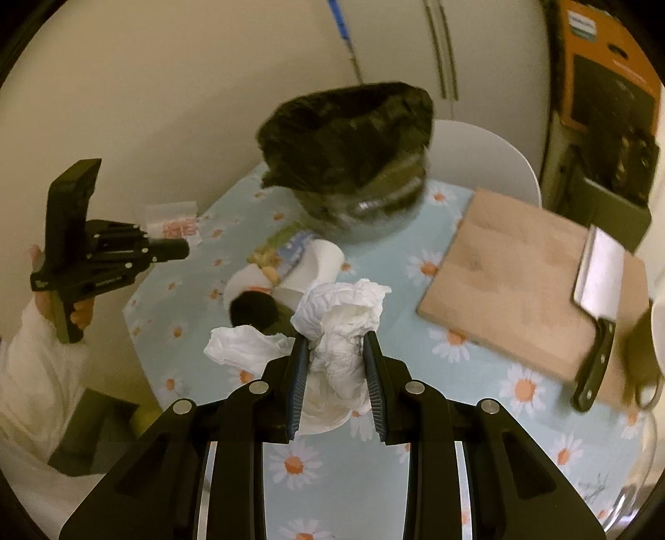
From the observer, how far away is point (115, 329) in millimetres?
504

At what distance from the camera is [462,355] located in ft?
0.799

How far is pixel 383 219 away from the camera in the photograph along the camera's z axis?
33.5cm

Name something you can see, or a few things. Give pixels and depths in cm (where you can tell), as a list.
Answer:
- crumpled white tissue (341, 320): 12.2 cm
- wooden cutting board (520, 274): 25.2 cm
- white chair (491, 158): 36.6 cm
- cleaver (594, 299)
- snack wrapper (283, 249): 36.8 cm

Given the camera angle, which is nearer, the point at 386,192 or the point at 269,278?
the point at 386,192

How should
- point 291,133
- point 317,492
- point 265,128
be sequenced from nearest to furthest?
point 317,492 < point 265,128 < point 291,133

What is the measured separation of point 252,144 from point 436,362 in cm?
74.7

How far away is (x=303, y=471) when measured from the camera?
215 mm

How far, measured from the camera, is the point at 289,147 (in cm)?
25.2

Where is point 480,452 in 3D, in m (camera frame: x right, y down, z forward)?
(0.042, 0.050, 0.050)

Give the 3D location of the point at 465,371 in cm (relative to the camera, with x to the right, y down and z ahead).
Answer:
(14.1, 10.1, 23.2)

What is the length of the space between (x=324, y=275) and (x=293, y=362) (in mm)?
204

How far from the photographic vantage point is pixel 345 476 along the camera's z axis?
203mm

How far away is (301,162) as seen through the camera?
264 millimetres

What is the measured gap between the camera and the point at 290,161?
0.880ft

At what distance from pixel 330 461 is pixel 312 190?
1.005ft

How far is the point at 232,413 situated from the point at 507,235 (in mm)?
365

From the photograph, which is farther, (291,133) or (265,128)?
(291,133)
